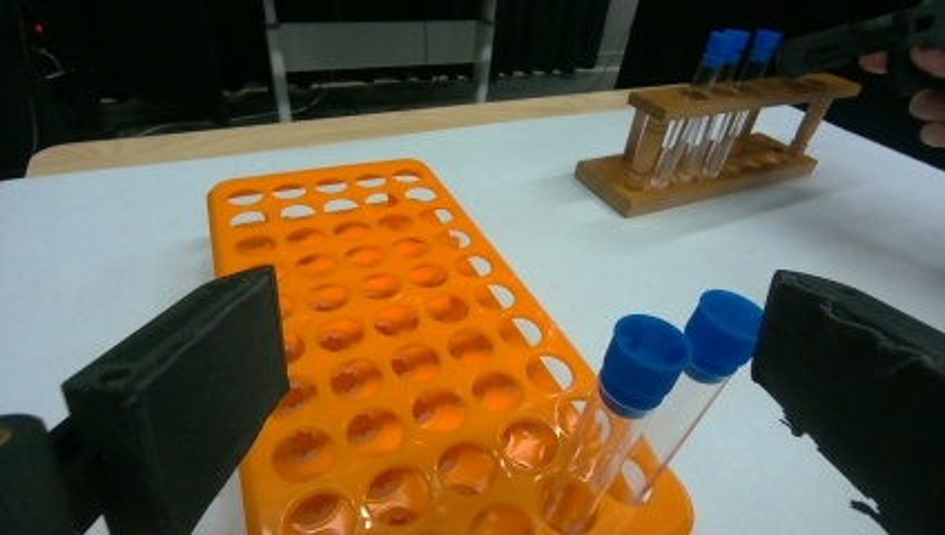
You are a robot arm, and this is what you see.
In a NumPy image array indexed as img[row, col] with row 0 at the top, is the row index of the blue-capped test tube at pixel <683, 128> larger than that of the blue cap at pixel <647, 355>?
no

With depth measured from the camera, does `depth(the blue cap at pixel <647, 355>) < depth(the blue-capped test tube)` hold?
yes

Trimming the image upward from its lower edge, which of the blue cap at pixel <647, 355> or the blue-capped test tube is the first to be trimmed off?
the blue cap

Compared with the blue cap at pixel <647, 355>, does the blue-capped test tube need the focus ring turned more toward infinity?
yes

